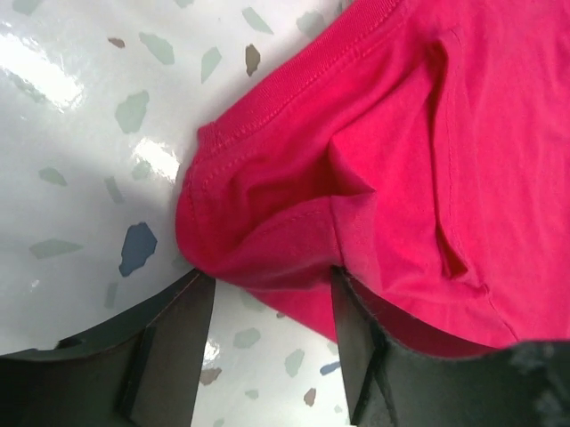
- From the camera's point of view, is point (x=212, y=221) or point (x=263, y=330) farther away?
- point (x=263, y=330)
- What's the z-distance of point (x=460, y=206) from the camera?
- 21.8 cm
- Can you tell how far point (x=489, y=319) is from the camera?
- 26.8 cm
- How much deeper does point (x=555, y=168) sit in the image than point (x=54, y=217)?
- 18.1 cm
- Estimate the camera's range to point (x=79, y=73).
- 11.7 cm
- Determine the distance from point (x=489, y=319) to point (x=54, y=217).
- 29.1 cm
